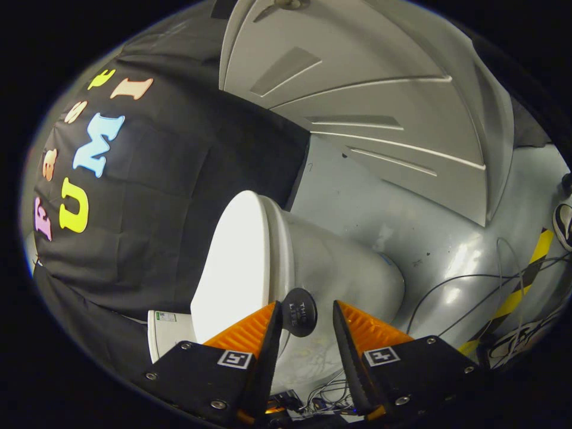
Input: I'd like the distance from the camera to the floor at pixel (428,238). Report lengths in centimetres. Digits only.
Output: 38.4
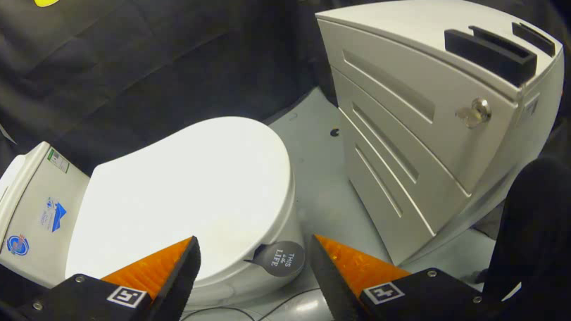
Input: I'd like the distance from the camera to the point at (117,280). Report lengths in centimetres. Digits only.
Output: 7.6
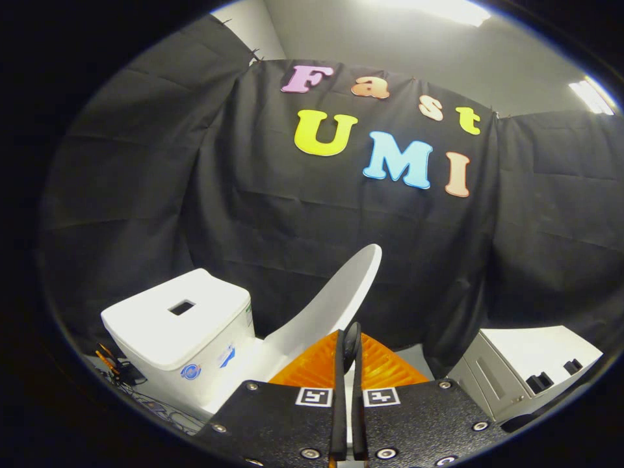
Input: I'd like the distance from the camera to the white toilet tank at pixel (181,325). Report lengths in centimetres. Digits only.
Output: 28.7
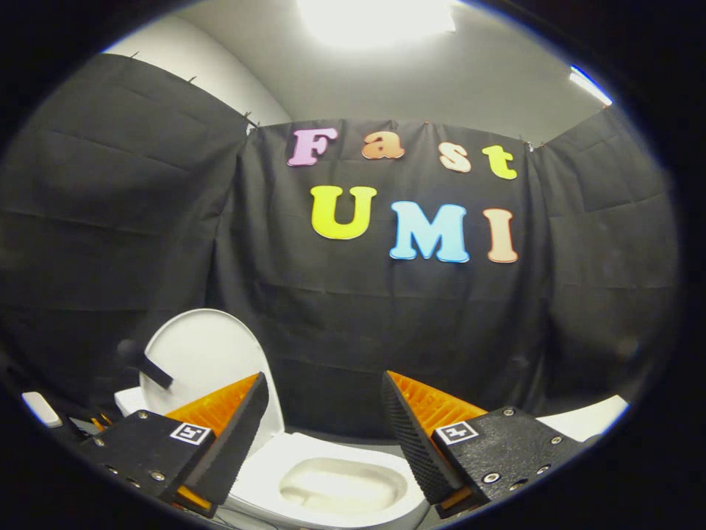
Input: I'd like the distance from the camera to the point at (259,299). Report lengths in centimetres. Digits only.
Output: 105.2
